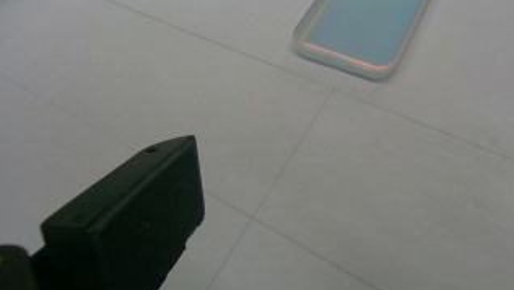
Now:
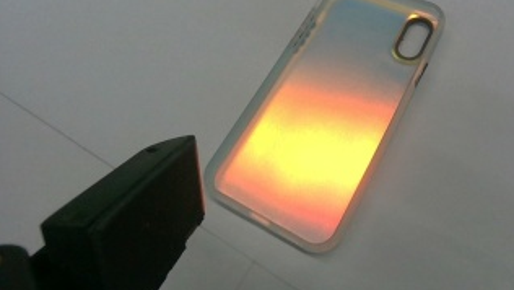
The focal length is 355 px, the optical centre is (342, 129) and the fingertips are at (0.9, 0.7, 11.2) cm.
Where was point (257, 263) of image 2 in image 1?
[336, 89]
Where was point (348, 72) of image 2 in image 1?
out of view
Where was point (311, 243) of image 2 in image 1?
[376, 69]
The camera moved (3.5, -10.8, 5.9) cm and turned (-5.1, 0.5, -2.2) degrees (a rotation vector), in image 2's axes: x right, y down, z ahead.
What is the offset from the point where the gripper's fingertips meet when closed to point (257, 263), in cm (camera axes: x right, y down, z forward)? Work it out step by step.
Match in image 1: (336, 89)
Lens distortion: small
With the camera's turn undone = (336, 89) rotated by (5.1, -0.5, 2.2) degrees = (335, 56)
Disparity in y = 56 - 263 = -207 px
Pixels from centre = 56 - 129 = -73 px
Depth = (focal length * move down - pixels from centre * move ahead) / disparity = (355 * (-10.8) - (-73) * 5.9) / (-207) = (-3834 - (-430.7)) / (-207) = -3403.3 / (-207) = 16.4 cm
Right of the camera = (x - centre x) * depth / focal length = (257 - 342) * 16.4 / 355 = -3.9 cm
Down from the camera = (y - centre y) * depth / focal length = (263 - 129) * 16.4 / 355 = 6.2 cm
From the fingertips = (right, down, depth) - fingertips = (-3.9, 6.2, 16.4) - (0.9, 0.7, 11.2) = (-4.8, 5.5, 5.2) cm
Between the fingers? no
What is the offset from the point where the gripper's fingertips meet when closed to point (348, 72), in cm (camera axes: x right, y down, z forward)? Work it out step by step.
Match in image 1: out of view, so can't triangulate
Depth by eye ≈ 19.8 cm
Right of the camera = (x - centre x) * depth / focal length = (348 - 342) * 19.8 / 355 = 0.3 cm
Down from the camera = (y - centre y) * depth / focal length = (72 - 129) * 19.8 / 355 = -3.2 cm
From the fingertips = (right, down, depth) - fingertips = (0.3, -3.2, 19.8) - (0.9, 0.7, 11.2) = (-0.6, -3.9, 8.6) cm
Between the fingers? no
